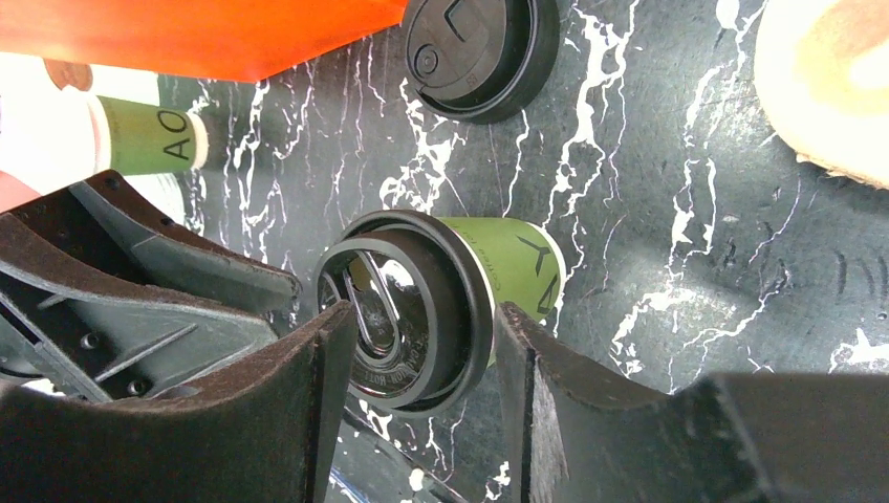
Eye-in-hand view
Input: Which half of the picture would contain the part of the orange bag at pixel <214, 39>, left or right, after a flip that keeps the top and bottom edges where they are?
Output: right
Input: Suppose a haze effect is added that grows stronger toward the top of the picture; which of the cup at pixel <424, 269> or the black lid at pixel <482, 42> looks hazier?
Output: the black lid
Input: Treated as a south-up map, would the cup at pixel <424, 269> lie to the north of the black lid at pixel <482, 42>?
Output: yes
